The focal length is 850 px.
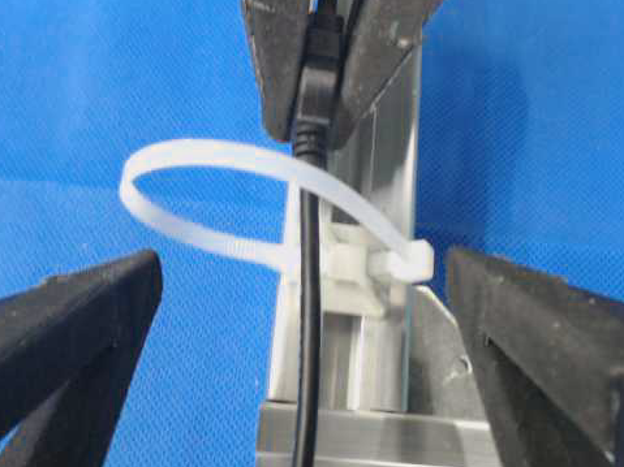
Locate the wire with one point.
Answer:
[308, 354]

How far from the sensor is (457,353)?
0.182 metres

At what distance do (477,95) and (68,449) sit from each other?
160mm

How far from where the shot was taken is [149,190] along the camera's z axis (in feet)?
0.728

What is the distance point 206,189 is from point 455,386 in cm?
8.5

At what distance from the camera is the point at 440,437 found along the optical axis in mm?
171

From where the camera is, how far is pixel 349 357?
18.0cm

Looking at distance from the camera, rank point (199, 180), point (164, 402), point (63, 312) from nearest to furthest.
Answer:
point (63, 312) → point (164, 402) → point (199, 180)

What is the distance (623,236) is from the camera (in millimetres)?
219

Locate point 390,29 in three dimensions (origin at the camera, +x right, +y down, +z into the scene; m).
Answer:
(0.014, -0.038, 0.155)

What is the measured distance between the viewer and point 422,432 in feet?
0.561

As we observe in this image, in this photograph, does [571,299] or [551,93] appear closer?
[571,299]

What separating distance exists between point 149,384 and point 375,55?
0.314 feet

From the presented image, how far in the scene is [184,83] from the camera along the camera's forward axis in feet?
0.771

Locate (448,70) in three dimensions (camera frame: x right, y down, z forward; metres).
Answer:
(0.039, -0.046, 0.238)

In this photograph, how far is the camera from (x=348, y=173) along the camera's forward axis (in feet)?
0.662

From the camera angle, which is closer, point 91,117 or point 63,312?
point 63,312
